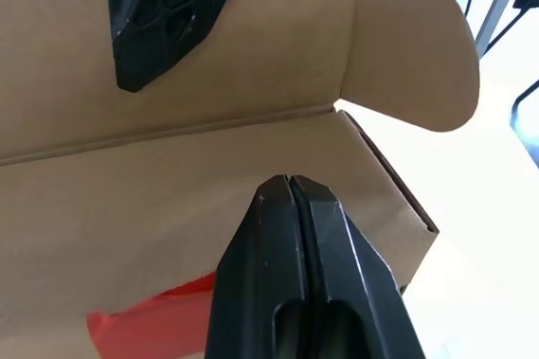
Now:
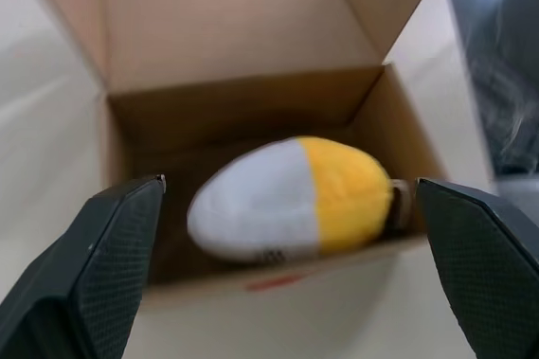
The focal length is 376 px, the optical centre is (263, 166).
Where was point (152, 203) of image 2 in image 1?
on the gripper
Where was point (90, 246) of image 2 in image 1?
on the gripper
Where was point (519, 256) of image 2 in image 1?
on the gripper
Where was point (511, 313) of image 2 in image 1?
on the gripper
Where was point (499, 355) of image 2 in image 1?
on the gripper
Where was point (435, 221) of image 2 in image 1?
on the gripper
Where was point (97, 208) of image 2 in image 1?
on the gripper
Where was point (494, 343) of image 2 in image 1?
on the gripper
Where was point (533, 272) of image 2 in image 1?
on the gripper
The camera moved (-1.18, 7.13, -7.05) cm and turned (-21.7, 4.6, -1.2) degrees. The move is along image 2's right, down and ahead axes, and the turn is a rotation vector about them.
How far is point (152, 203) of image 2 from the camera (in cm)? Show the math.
Match in image 1: it moves with the camera, so can't triangulate
Depth by eye: about 9.1 cm
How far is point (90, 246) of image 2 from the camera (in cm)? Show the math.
Match in image 1: it moves with the camera, so can't triangulate
Depth by eye: about 6.2 cm
